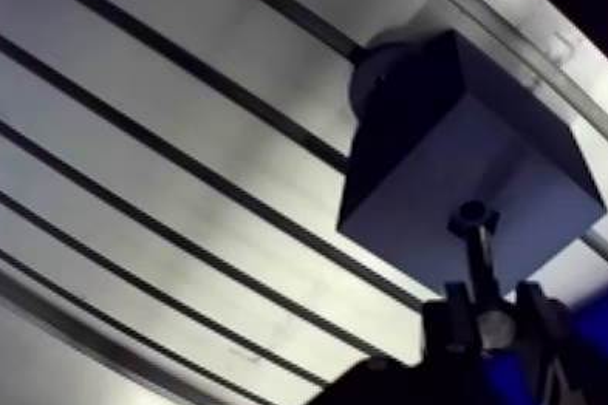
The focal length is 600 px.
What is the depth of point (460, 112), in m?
0.192
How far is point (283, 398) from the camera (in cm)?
41.2
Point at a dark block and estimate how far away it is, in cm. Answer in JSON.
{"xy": [460, 139], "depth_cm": 19.8}
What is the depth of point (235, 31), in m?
0.246
